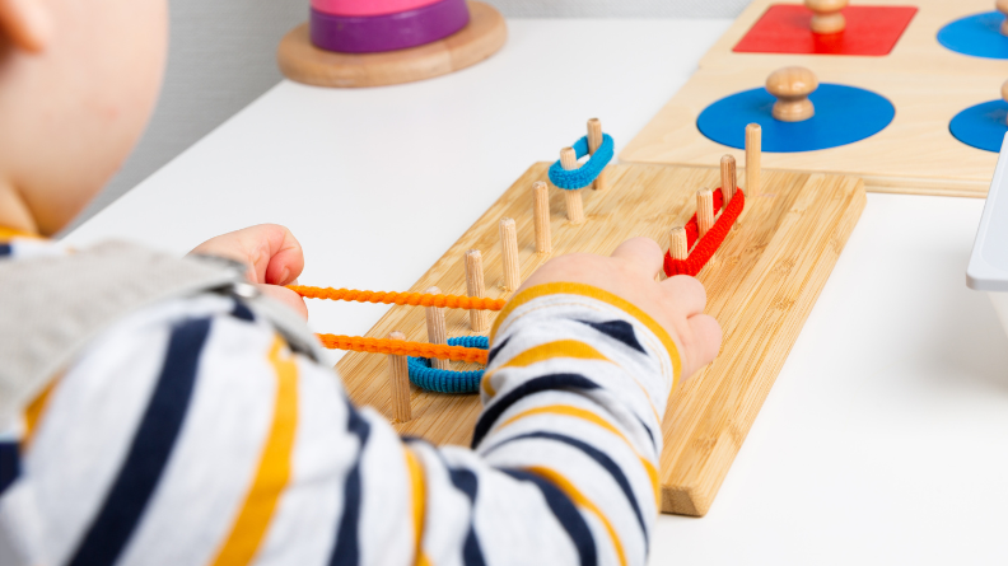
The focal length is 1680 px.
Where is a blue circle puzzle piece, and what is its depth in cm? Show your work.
Pixel: (806, 135)
Edge pixels: (696, 122), (892, 115)
Size in the image = sqrt((892 - 696)^2 + (122 - 115)^2) = 196 px
Real size: about 9.7 cm
Distance = focal length * real size / size in the image = 1680 * 9.7 / 196 = 83.1 cm
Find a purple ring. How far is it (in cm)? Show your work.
Pixel: (388, 27)
Edge pixels: (309, 38), (470, 15)
Size in the image = sqrt((470 - 309)^2 + (38 - 15)^2) = 163 px
Real size: about 9.2 cm
Distance = focal length * real size / size in the image = 1680 * 9.2 / 163 = 94.8 cm
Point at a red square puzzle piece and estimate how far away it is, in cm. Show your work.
Pixel: (847, 42)
Edge pixels: (741, 38), (910, 22)
Size in the image = sqrt((910 - 741)^2 + (38 - 22)^2) = 170 px
Real size: about 9.4 cm
Distance = focal length * real size / size in the image = 1680 * 9.4 / 170 = 92.9 cm
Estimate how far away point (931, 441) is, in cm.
61.9
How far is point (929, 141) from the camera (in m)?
0.795
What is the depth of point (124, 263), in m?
0.505
